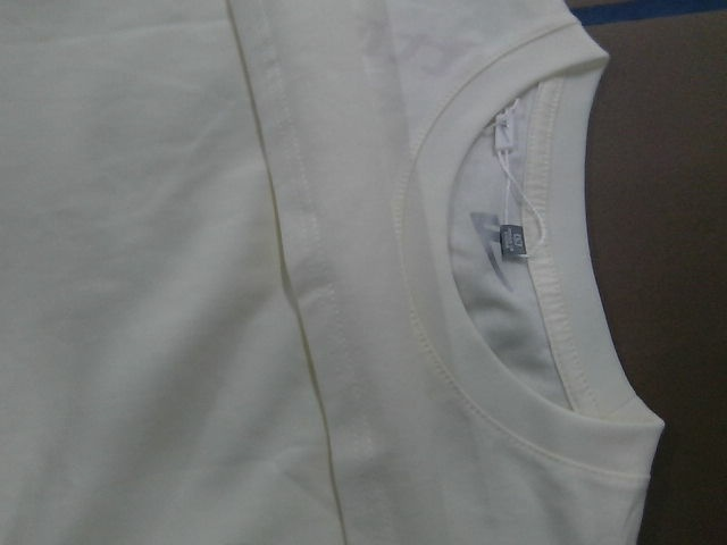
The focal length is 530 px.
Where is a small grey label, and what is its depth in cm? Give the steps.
Pixel: (511, 233)
Endpoints: (512, 225), (512, 256)
Span in pixels = 256 - 225 = 31 px
Real span ~ 1.4 cm
Distance = focal length * real span / span in pixels = 530 * 1.4 / 31 = 23.9 cm
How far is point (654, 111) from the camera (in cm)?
24.0
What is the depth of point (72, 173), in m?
0.244
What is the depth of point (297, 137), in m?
0.241
